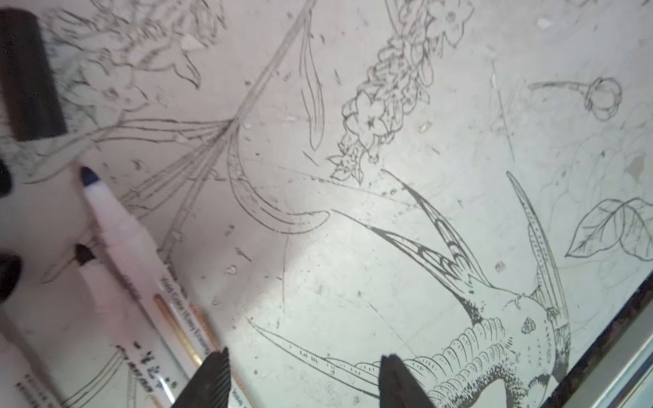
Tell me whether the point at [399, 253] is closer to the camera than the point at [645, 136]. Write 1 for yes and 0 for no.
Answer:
1
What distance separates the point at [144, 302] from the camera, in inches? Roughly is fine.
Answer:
Roughly 5 in.
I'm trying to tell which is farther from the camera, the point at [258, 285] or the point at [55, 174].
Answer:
The point at [258, 285].
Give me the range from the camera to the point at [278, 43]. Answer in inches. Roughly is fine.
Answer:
Roughly 5 in.
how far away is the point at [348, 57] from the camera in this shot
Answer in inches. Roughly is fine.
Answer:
Roughly 5 in.
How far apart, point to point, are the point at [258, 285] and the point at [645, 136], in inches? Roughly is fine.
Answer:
Roughly 8 in.
